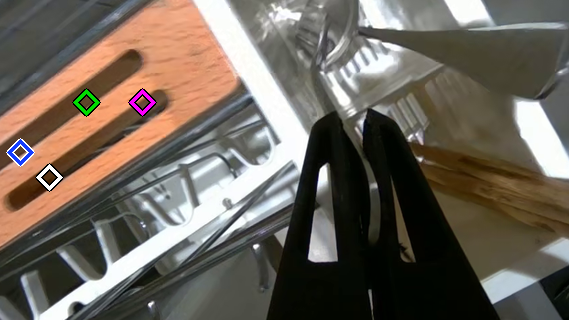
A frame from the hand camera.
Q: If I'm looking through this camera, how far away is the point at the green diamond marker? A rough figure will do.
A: around 20 centimetres
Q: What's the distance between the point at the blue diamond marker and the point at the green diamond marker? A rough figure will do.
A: around 4 centimetres
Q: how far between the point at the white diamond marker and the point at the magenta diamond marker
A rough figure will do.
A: around 6 centimetres
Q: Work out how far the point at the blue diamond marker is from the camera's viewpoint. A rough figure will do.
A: around 21 centimetres
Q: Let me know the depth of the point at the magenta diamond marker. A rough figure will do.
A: around 19 centimetres
